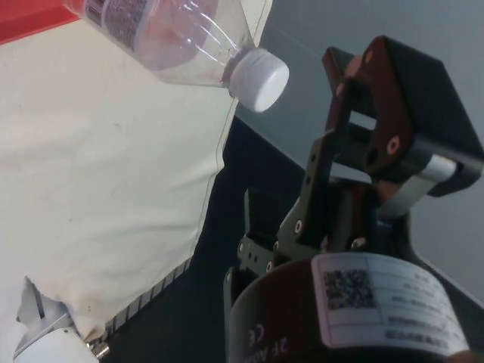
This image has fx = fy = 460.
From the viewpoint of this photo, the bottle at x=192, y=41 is 24.9 centimetres away.
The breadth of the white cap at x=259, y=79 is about 3.1 centimetres.
